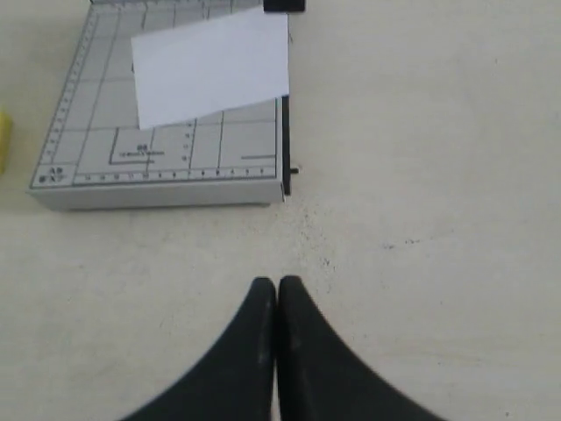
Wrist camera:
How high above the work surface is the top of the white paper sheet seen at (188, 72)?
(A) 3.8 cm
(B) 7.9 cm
A
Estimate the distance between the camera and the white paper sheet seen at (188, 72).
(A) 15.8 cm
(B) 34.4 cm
B
